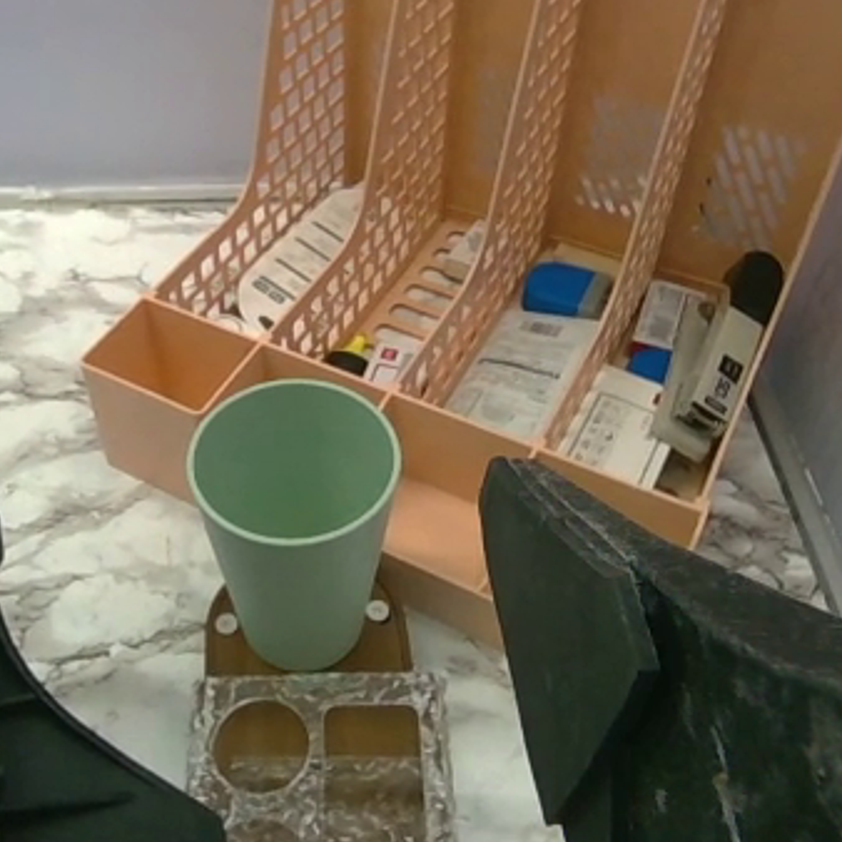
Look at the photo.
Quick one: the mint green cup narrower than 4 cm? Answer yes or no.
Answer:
no
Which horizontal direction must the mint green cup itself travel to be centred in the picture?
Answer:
right
